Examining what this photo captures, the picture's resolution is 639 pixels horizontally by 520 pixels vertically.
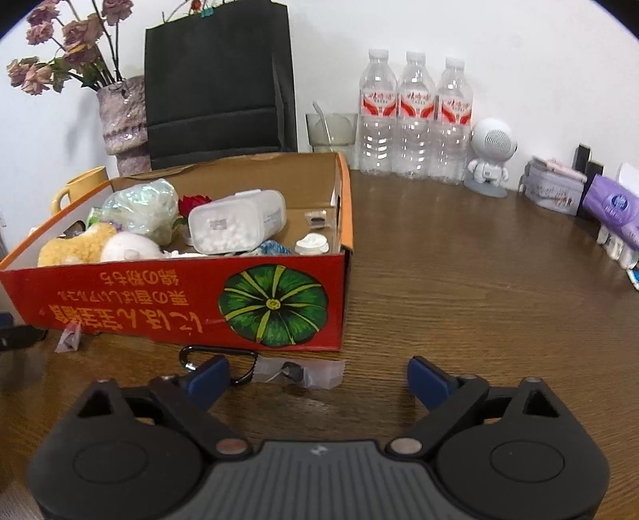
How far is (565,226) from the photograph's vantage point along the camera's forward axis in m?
0.346

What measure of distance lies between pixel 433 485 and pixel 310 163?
0.329 m

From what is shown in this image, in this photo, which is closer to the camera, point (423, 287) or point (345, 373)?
point (345, 373)

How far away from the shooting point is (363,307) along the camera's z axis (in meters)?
0.213

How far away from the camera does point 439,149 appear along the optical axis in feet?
1.424

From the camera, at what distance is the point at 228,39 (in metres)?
0.315

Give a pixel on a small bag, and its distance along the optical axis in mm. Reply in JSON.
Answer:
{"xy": [69, 339], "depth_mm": 170}

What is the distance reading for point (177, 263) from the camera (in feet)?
0.453

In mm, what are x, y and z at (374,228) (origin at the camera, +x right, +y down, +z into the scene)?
(58, -64, 314)

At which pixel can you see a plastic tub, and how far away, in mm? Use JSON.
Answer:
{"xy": [236, 222], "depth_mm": 221}

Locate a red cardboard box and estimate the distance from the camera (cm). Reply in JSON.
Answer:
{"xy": [132, 304], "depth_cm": 16.0}

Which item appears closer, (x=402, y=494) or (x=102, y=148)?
(x=402, y=494)

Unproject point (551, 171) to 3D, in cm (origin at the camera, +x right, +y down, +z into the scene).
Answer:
(40.0, -20.3, 37.0)

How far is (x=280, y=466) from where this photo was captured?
0.050 m

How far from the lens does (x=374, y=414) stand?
145 mm

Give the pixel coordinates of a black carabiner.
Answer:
(226,350)

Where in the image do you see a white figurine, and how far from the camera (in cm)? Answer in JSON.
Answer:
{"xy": [489, 160], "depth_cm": 40.8}

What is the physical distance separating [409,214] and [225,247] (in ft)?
0.754

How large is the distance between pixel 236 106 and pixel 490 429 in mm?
477

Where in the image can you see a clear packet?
[300,372]

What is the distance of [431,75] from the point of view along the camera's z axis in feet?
1.276

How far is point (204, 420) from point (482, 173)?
20.75 inches

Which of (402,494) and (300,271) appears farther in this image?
(300,271)
